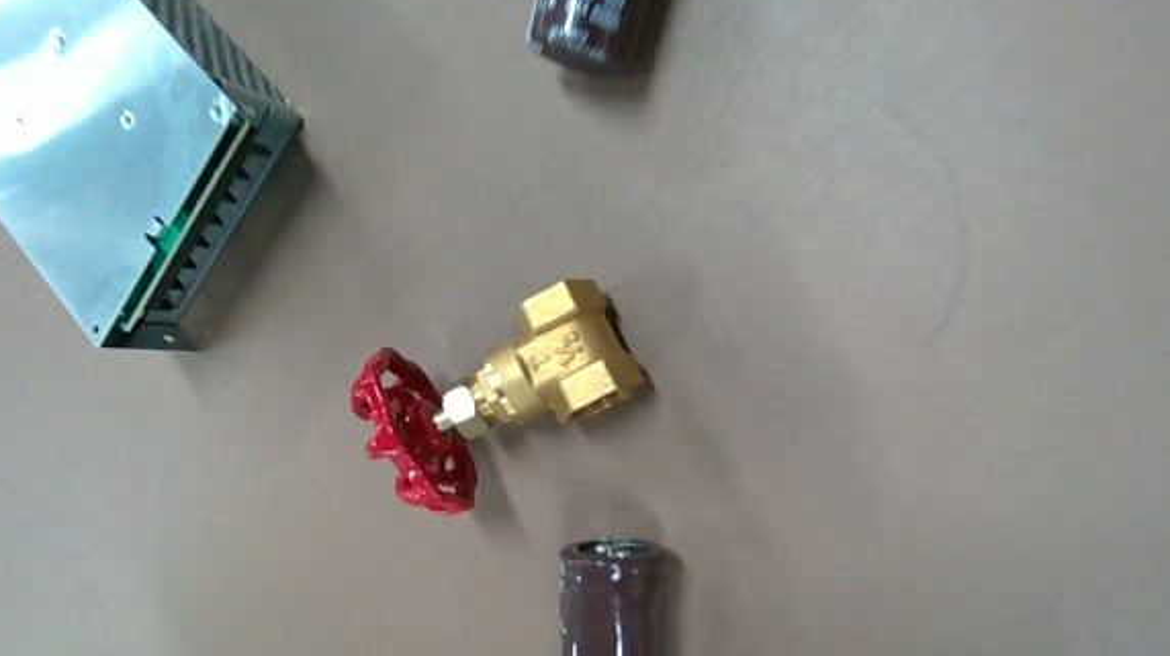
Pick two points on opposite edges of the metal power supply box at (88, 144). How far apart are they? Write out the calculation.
Real size ≈ 10.1 cm
Opposite edges: (3, 223), (217, 27)
Apparent size = √((217 − 3)² + (223 − 27)²) = 290 px
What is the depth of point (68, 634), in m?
0.34
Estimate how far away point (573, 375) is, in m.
0.21
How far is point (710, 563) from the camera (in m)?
0.23
